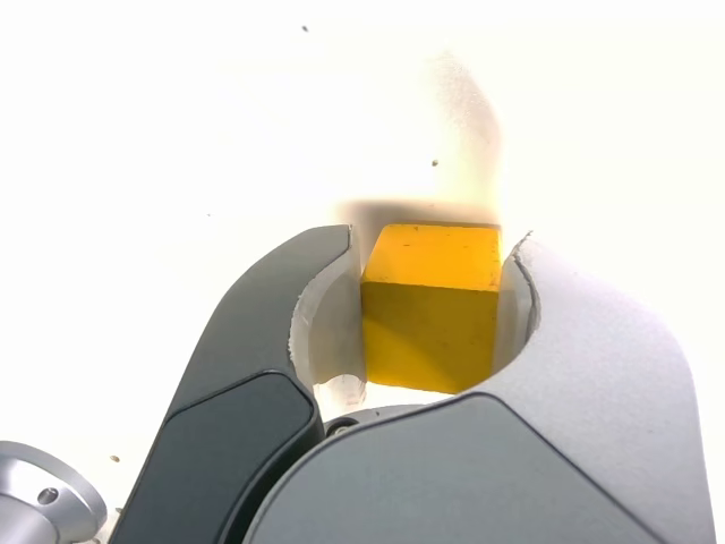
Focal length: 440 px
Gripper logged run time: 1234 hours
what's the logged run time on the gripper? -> 1234 hours
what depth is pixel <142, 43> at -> 153mm
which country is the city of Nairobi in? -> Nairobi is in Kenya.
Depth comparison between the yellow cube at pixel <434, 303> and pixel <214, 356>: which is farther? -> the yellow cube at pixel <434, 303>
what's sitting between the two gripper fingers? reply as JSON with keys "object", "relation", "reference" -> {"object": "orange-yellow cube", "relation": "between", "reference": "gripper fingers"}
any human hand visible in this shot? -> No, none visible.
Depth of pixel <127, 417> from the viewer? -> 269mm
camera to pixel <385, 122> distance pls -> 148mm
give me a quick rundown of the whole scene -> A gray gripper has its two curved fingers on either side of an orange-yellow cube on a bright white surface. A round silvery metal part with a hole in it shows at the lower left. A few small dark specks are scattered on the surface.
